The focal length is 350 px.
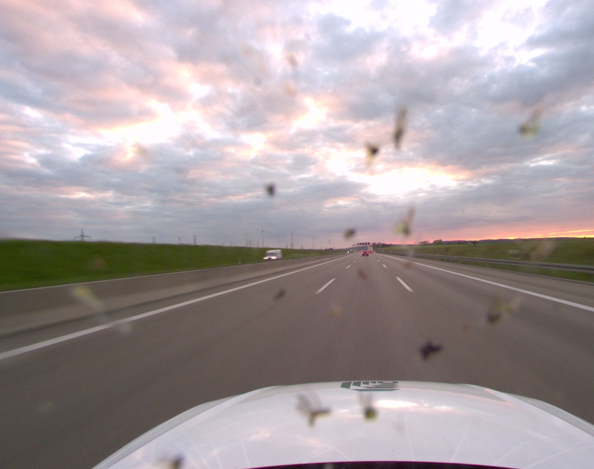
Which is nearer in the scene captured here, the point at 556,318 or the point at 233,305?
the point at 556,318

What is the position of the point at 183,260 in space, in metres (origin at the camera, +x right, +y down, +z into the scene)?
(-16.97, 4.16, 60.19)

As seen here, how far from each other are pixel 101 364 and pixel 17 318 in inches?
144

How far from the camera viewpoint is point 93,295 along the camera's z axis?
9933 mm

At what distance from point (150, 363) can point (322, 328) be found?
9.59 feet

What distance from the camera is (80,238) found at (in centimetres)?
4788

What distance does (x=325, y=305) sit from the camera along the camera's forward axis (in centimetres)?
987

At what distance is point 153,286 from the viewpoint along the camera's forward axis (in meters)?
12.3

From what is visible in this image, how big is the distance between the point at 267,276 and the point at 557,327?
1726 centimetres

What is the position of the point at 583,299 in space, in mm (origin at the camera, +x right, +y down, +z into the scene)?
(8204, 1830, 8657)

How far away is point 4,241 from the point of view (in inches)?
1492

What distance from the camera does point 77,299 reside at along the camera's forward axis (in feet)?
30.9

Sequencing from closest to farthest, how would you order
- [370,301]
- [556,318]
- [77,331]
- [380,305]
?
[556,318] < [77,331] < [380,305] < [370,301]

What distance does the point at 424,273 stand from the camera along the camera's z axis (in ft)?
69.4

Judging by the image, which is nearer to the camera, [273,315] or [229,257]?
[273,315]

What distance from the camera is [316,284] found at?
1595cm

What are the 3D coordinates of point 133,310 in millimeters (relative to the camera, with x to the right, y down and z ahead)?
(-4085, 1984, 10157)

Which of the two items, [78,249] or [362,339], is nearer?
[362,339]

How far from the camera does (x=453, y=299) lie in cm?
985

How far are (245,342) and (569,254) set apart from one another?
20.5 m

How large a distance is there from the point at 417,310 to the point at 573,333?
3.53 m

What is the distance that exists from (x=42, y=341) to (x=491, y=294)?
438 inches

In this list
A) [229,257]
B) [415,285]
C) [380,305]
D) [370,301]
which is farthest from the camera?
[229,257]
